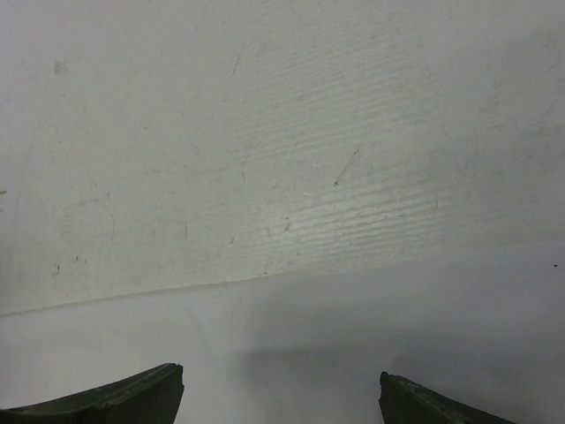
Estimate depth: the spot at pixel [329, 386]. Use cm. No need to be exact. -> Somewhere near 17 centimeters.
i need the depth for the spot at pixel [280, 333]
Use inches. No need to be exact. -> I'd say 7 inches.
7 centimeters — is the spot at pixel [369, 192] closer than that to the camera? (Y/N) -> N.
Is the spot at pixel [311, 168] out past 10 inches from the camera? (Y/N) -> N.
